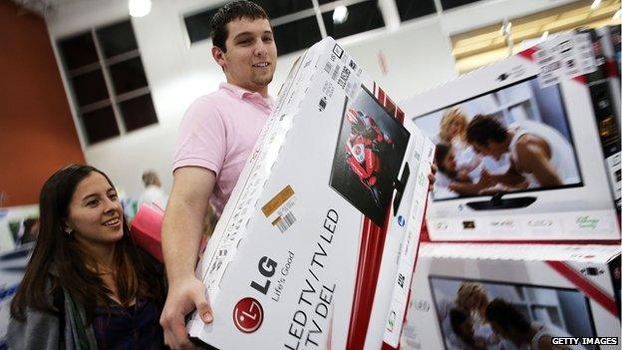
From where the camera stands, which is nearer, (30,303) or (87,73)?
(30,303)

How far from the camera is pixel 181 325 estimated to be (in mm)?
652

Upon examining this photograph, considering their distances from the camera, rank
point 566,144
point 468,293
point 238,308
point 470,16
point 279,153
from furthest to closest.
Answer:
point 470,16
point 468,293
point 566,144
point 279,153
point 238,308

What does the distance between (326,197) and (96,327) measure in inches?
30.4

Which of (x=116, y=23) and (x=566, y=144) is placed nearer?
(x=566, y=144)

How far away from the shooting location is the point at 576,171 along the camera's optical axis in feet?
3.25

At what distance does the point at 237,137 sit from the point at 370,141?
32 centimetres

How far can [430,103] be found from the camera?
1355 mm

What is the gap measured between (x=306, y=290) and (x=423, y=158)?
57 centimetres

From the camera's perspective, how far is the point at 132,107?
676 centimetres

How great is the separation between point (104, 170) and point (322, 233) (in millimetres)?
6921

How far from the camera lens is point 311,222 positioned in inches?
29.5

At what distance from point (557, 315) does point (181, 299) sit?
88 cm

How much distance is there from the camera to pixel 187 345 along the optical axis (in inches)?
25.2

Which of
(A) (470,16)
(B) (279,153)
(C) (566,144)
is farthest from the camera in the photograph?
(A) (470,16)

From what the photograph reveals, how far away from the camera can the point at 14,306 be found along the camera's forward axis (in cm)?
112

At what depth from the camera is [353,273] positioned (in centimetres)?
78

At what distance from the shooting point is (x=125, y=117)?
684 cm

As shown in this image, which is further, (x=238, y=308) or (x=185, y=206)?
(x=185, y=206)

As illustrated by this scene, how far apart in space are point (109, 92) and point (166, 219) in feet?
23.2

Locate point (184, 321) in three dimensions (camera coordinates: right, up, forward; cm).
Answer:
(-21, -24, 66)

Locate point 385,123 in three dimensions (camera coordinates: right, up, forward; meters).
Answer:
(0.19, 0.13, 0.99)

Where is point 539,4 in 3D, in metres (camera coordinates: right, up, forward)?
(3.39, 2.53, 5.90)
